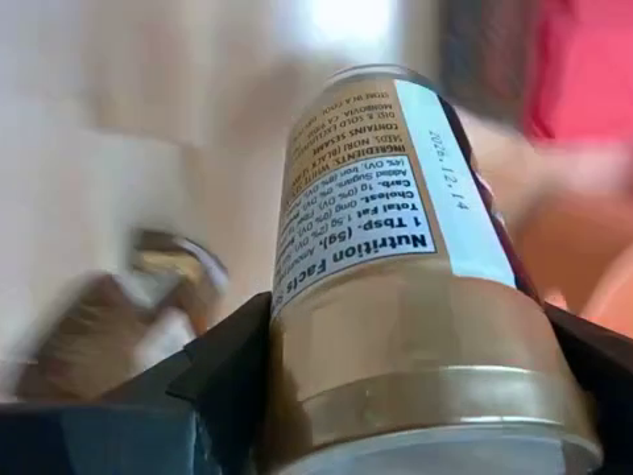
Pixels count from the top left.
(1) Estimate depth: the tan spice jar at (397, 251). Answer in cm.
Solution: 7.4 centimeters.
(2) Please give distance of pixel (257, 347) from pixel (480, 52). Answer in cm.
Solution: 14.8 centimeters.
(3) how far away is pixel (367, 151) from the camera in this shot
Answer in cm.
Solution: 9.3 centimeters.
